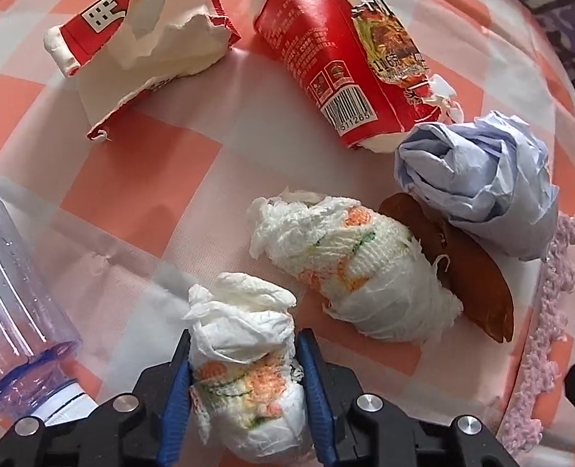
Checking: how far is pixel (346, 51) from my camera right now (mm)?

114

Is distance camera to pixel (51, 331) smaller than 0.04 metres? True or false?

false

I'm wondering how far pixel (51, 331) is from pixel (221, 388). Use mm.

58

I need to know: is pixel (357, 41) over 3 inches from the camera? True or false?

true

